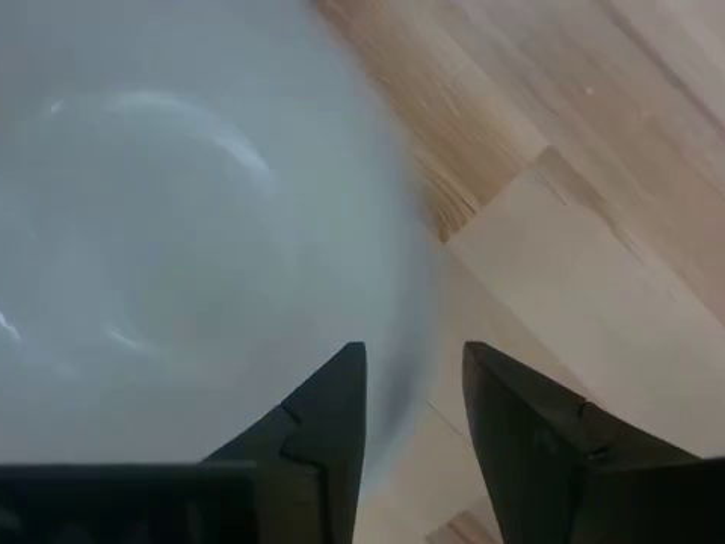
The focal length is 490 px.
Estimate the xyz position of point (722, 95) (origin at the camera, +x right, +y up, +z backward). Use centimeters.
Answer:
(10.0, 4.9, -13.3)

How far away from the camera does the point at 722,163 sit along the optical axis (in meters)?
0.138

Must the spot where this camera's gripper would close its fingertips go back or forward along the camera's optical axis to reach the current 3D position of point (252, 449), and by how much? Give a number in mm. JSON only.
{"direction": "back", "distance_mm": 49}

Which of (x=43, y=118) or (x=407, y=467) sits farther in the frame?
(x=407, y=467)

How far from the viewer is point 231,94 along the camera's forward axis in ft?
0.466

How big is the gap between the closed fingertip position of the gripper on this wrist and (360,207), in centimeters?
5.8

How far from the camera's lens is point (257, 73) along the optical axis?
0.461 feet

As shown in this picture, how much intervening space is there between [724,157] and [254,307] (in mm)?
147

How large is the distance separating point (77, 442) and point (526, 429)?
0.520 feet

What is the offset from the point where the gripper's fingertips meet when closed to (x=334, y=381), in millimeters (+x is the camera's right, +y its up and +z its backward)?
(-16, 1, 27)

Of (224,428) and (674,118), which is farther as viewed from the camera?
(224,428)

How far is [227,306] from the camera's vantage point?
0.518 ft

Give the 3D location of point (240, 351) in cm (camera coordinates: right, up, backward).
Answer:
(-4.0, -2.6, -16.2)

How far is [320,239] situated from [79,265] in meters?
0.077

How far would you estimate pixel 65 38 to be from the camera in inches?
5.43

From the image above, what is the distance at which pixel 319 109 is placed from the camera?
0.143 m

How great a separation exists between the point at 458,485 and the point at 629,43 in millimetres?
156

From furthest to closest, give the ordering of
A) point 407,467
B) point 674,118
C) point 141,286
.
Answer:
point 407,467 → point 141,286 → point 674,118

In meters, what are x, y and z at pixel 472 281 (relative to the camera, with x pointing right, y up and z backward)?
(0.036, -0.003, -0.159)

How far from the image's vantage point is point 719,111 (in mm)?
134

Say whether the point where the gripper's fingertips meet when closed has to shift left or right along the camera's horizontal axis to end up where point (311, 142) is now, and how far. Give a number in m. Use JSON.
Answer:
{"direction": "left", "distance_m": 0.027}

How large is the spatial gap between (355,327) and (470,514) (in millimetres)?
89

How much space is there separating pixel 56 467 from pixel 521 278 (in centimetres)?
14.2

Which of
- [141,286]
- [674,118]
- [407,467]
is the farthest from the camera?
[407,467]

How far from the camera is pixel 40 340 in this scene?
16.0 cm

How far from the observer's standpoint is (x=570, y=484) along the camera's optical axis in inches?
2.40

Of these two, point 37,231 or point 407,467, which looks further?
point 407,467
